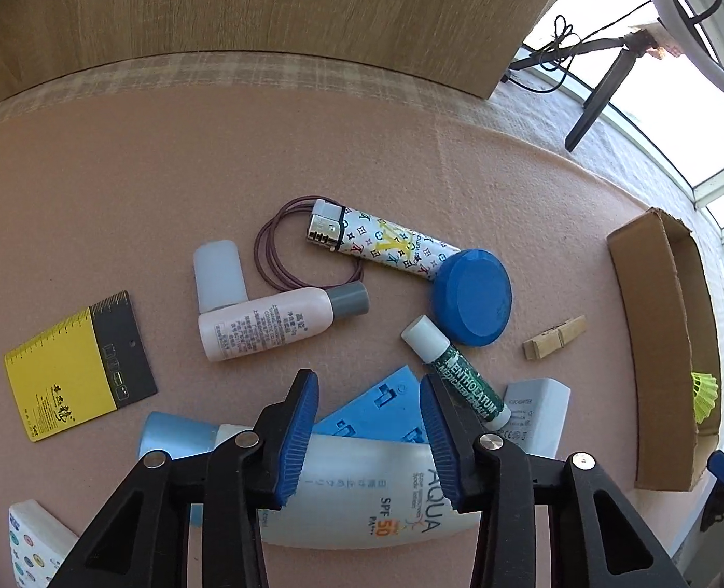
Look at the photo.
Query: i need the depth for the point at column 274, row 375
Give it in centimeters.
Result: 13.1 cm
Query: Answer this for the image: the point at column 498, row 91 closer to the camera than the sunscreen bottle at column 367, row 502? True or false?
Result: false
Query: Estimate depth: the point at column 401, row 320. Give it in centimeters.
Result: 15.5 cm
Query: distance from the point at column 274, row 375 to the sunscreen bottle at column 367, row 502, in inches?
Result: 2.7 in
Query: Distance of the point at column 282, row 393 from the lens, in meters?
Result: 0.130 m
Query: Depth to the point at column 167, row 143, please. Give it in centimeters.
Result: 14.7 cm
